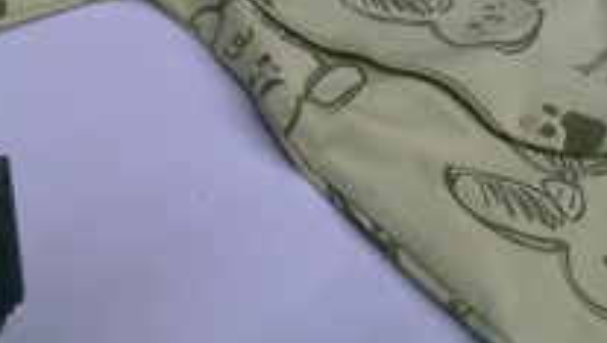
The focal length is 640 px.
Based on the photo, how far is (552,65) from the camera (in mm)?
268

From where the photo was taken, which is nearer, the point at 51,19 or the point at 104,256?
the point at 104,256

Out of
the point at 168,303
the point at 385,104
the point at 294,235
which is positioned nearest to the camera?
the point at 168,303

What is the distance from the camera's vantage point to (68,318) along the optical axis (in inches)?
6.31

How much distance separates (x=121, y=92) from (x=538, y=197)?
0.481 ft

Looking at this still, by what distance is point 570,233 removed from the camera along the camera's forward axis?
8.52 inches

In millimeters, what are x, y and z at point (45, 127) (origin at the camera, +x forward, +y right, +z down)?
(198, -83, -14)

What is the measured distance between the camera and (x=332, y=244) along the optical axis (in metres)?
0.196

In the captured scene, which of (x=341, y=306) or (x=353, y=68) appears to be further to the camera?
(x=353, y=68)

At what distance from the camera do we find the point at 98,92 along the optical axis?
213 mm

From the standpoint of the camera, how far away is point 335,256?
0.194 metres

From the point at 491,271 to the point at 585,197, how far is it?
0.058 m

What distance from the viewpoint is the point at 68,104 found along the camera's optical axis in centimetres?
20.7

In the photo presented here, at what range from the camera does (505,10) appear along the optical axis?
0.294m

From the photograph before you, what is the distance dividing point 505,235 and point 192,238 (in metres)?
0.098

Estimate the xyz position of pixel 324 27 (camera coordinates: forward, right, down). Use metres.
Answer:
(0.256, 0.008, -0.058)

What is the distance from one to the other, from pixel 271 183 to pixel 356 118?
0.038 metres

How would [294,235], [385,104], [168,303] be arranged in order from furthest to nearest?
1. [385,104]
2. [294,235]
3. [168,303]

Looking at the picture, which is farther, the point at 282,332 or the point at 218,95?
the point at 218,95

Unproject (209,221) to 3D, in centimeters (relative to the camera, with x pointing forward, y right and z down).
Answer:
(19.1, -2.8, 1.5)

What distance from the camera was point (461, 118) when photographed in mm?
237

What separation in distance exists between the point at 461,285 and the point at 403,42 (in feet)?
0.359

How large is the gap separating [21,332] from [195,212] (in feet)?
0.192
